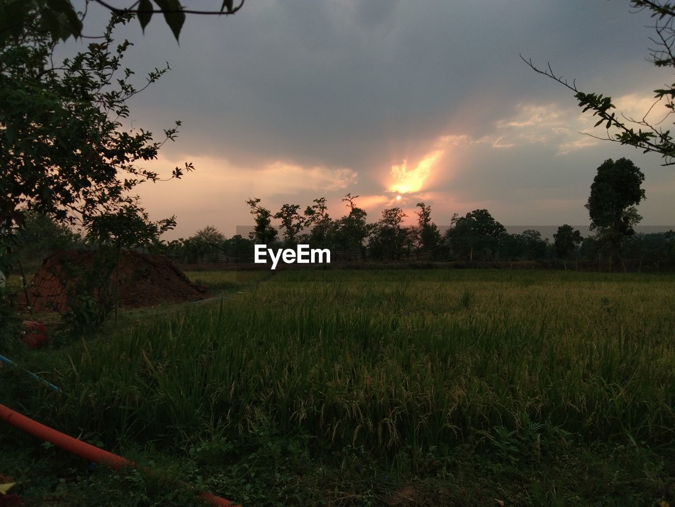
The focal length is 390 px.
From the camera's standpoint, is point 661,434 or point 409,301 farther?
point 409,301

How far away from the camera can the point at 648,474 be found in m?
2.36

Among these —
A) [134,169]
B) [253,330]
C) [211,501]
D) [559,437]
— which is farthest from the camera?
[134,169]

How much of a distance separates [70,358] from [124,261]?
7.15 m

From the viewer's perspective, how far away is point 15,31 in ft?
3.54

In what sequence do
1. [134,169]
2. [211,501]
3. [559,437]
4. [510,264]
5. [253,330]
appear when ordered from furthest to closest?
[510,264] → [134,169] → [253,330] → [559,437] → [211,501]

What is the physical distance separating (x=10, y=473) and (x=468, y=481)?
2.88 m

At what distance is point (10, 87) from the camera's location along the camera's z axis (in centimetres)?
341

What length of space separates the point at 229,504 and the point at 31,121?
3674 mm

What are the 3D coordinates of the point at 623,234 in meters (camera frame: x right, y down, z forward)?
(20.21, -1.33, 27.28)

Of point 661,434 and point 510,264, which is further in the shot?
point 510,264

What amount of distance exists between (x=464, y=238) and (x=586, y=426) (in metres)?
43.4

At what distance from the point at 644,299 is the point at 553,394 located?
7704 millimetres

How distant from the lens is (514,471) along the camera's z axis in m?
2.51

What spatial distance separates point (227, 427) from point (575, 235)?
4388cm

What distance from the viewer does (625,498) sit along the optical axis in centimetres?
229

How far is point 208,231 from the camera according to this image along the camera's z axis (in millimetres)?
49219

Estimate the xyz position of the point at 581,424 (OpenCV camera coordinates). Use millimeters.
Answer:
(1859, 1304, 2938)

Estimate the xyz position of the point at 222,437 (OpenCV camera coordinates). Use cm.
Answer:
(-84, 135, 283)

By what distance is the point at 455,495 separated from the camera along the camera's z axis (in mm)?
2297

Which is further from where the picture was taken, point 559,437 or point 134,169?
point 134,169

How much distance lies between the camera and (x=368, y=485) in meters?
2.42

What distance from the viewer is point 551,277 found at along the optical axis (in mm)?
15961
